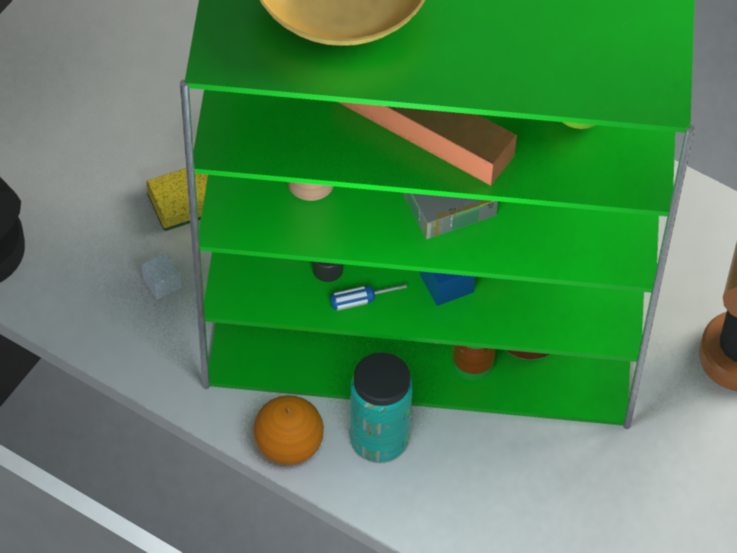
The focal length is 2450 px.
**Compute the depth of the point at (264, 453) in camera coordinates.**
290 centimeters

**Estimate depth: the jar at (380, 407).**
283 centimeters

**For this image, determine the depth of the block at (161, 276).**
303 centimeters

